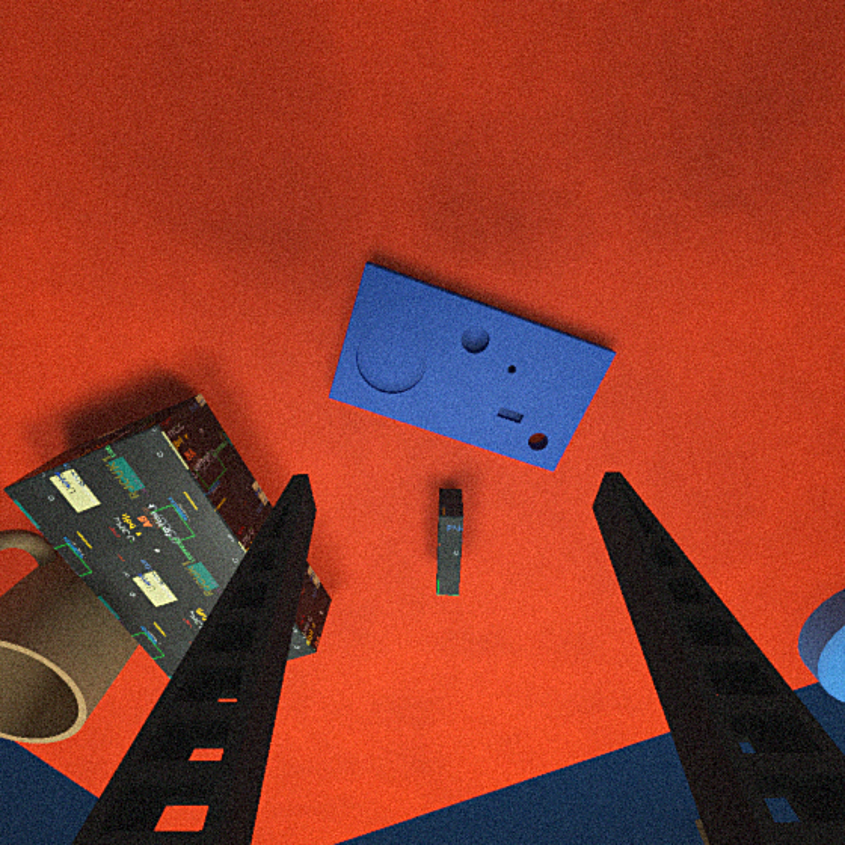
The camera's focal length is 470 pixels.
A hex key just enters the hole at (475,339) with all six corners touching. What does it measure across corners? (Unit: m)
about 0.013 metres

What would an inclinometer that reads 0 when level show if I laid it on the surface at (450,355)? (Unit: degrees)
about 0 deg

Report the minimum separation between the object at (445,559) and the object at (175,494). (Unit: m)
about 0.072 metres

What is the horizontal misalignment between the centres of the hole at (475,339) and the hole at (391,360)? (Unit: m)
about 0.040 metres

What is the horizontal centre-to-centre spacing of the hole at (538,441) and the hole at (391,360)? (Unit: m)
about 0.084 metres

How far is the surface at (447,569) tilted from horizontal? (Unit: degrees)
about 0 deg

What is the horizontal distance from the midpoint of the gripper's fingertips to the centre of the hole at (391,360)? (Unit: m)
about 0.030 metres

